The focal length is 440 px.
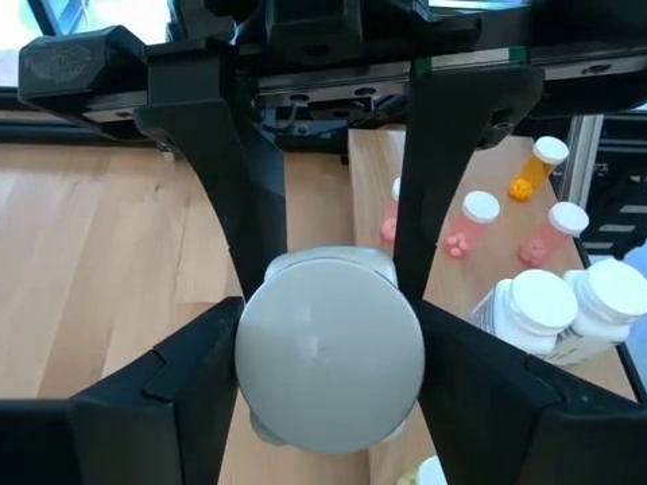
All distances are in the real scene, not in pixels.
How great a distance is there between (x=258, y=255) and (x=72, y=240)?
0.340 meters

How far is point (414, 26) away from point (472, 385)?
0.320ft

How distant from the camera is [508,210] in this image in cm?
41.6

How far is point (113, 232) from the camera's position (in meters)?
0.410

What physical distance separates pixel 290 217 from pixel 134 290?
166mm

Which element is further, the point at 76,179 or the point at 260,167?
the point at 76,179

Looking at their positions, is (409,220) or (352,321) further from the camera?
(409,220)

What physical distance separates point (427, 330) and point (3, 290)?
0.410m

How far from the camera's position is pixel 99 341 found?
0.350m

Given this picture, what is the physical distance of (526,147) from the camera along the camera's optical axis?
0.465 meters

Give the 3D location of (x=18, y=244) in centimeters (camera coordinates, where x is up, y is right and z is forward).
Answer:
(-0.2, -29.1, 39.0)

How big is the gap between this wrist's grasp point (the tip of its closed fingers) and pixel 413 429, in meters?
0.230

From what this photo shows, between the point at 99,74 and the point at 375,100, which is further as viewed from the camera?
the point at 375,100

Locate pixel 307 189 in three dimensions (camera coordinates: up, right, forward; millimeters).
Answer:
(57, -17, 467)

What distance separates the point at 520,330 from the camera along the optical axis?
0.272 metres

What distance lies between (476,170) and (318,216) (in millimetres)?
160

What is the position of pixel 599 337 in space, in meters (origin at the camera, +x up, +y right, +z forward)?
(-0.060, 0.173, 0.288)

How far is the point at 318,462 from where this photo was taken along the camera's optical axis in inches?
13.10

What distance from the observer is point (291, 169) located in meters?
0.480

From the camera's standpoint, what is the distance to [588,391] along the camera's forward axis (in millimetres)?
67

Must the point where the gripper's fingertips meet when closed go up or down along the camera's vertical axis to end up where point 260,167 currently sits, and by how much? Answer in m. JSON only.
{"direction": "up", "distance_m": 0.045}

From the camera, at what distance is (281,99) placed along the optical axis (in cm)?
14.5

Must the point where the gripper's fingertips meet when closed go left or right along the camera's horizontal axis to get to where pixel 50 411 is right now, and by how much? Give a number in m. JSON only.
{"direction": "left", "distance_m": 0.022}

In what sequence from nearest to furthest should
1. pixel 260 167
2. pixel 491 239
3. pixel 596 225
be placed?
pixel 260 167 < pixel 491 239 < pixel 596 225

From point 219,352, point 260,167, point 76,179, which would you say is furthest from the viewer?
point 76,179

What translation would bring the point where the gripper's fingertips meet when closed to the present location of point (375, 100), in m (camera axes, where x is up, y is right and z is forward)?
(0.066, 0.016, 0.034)

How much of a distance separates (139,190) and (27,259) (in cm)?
12.4
